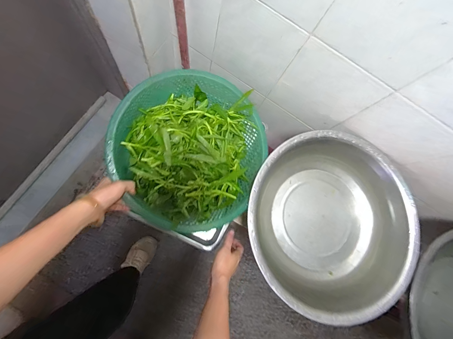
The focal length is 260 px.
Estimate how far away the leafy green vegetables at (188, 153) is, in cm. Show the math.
Opposite edges: (197, 84), (197, 222)
Real size ≈ 31.6 cm
Size in pixels = 222 - 84 = 138 px
Depth = focal length · real size / size in pixels = 260 · 31.6 / 138 = 59.5 cm
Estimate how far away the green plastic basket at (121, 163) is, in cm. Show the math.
Opposite edges: (104, 151), (268, 151)
Real size ≈ 37.8 cm
Size in pixels = 268 - 104 = 164 px
Depth = focal length · real size / size in pixels = 260 · 37.8 / 164 = 59.9 cm
